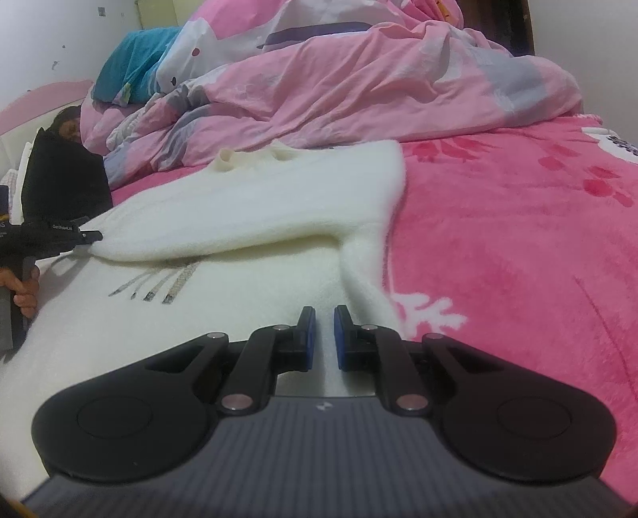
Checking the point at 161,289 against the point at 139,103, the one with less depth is the point at 161,289.
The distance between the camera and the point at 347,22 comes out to 0.493m.
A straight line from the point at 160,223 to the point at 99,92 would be 0.841m long.
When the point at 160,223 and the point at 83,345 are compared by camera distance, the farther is the point at 160,223.
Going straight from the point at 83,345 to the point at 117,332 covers 0.039m.
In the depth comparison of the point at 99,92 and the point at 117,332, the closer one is the point at 117,332.
